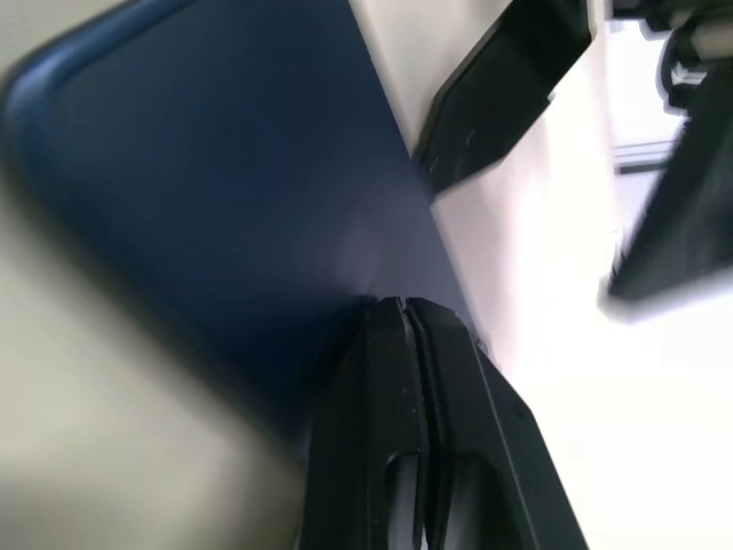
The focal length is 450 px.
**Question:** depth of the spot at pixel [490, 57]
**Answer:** It's about 11.8 centimeters away.

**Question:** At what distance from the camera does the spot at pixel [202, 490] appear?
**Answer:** Maybe 6.9 centimeters.

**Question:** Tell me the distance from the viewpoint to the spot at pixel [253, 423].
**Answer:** Somewhere near 7.2 centimeters.

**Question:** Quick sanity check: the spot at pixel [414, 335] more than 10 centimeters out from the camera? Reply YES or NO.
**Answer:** NO

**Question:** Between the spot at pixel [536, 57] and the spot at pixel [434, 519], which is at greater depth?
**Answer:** The spot at pixel [536, 57], I'd say.

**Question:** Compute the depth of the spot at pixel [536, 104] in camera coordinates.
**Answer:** The camera is 12.4 centimeters from the spot at pixel [536, 104].

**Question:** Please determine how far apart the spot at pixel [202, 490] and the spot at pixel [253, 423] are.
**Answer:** Close to 1.2 centimeters.

